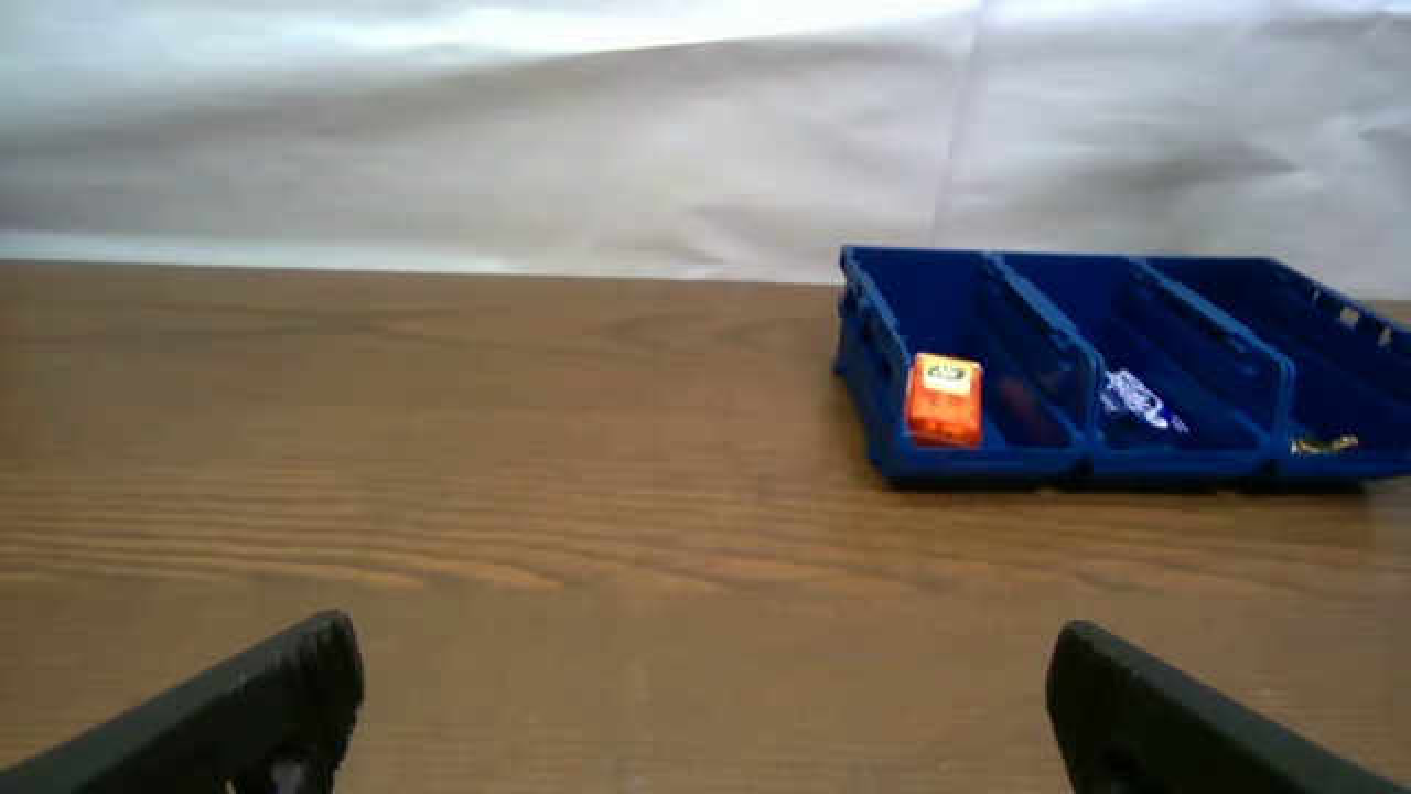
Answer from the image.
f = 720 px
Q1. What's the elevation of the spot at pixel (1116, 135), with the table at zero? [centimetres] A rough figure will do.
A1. It's 13 centimetres up.

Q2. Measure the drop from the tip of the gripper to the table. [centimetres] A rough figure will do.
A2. The tips are 17 centimetres up.

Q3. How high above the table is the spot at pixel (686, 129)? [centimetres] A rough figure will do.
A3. It's 12 centimetres up.

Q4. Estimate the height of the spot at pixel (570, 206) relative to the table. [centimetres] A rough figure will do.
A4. Its height is 6 centimetres.

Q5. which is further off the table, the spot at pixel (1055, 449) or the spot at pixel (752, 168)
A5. It's the spot at pixel (752, 168).

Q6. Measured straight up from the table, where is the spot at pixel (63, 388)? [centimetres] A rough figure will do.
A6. Its height is 0 centimetres.

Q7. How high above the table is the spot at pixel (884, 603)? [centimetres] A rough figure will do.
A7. Its height is 0 centimetres.

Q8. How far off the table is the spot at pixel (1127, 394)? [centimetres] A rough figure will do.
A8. It's 4 centimetres up.

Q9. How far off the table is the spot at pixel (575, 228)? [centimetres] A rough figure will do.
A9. Its height is 4 centimetres.

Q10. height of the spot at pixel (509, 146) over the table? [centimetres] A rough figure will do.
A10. It's 11 centimetres up.

